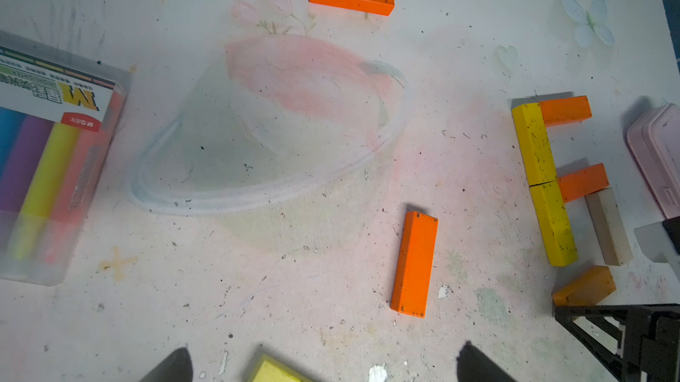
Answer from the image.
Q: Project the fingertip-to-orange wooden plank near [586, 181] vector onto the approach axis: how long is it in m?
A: It's 0.237 m.
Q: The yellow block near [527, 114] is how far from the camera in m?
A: 0.314 m.
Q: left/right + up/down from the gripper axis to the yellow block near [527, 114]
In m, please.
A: Correction is 0.234 m to the right and 0.024 m up.
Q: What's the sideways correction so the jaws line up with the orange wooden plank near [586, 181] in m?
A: Roughly 0.317 m to the right for the orange wooden plank near [586, 181].
